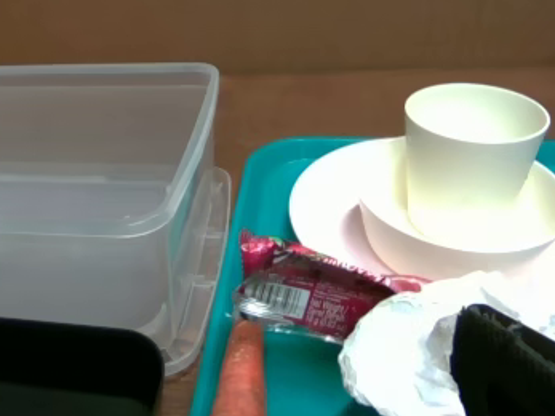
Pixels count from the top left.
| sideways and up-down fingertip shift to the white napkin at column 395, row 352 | 0.07 meters to the right, then 0.09 meters down |
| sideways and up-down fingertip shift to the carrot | 0.02 meters to the right, then 0.13 meters down |
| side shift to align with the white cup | 0.16 meters to the right |
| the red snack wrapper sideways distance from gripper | 0.05 meters to the right |
